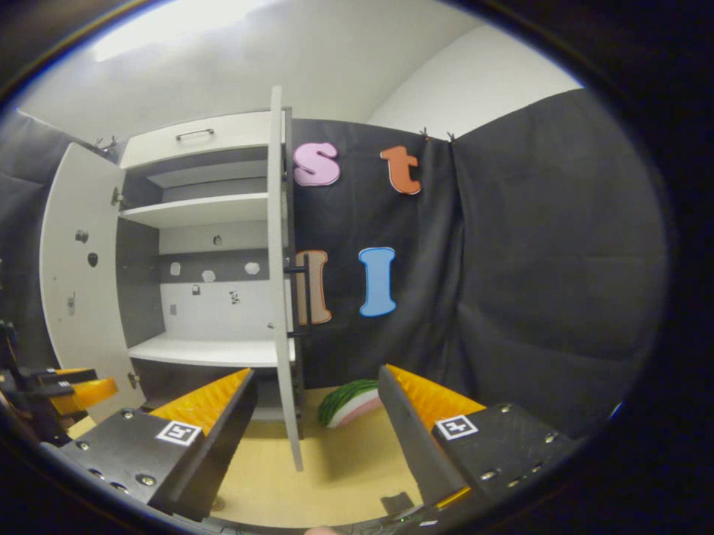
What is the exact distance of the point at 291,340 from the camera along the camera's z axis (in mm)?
527

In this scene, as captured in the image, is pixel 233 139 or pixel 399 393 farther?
pixel 233 139

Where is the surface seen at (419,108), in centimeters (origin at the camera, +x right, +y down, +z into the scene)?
(55.4, -137.7, 142.7)

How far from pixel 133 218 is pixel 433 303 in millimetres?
1198

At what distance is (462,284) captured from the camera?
1.07 m

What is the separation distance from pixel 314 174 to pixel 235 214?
0.41 m

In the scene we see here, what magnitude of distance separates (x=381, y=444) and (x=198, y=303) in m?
0.82

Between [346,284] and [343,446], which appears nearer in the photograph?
[343,446]

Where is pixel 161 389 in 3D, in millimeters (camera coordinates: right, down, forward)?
(-642, 483, 502)

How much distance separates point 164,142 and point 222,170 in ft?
0.74

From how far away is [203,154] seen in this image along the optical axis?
47.2 cm

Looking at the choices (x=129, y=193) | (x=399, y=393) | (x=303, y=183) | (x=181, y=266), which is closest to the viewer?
(x=399, y=393)

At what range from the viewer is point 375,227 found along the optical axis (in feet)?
3.18

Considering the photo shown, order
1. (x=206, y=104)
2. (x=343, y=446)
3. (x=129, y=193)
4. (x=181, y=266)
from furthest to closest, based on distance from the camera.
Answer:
(x=206, y=104), (x=181, y=266), (x=343, y=446), (x=129, y=193)

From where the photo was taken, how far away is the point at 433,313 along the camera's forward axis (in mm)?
1042

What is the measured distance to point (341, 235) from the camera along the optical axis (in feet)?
3.04

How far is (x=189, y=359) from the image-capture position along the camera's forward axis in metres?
0.46

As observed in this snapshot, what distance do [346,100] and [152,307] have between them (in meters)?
2.52

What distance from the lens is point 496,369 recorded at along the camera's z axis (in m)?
0.84

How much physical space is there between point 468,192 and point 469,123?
20.97 inches

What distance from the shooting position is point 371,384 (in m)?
0.75

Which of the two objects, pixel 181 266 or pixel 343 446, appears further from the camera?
pixel 181 266

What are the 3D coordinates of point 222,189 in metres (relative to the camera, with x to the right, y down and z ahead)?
(-0.460, -0.320, 0.703)
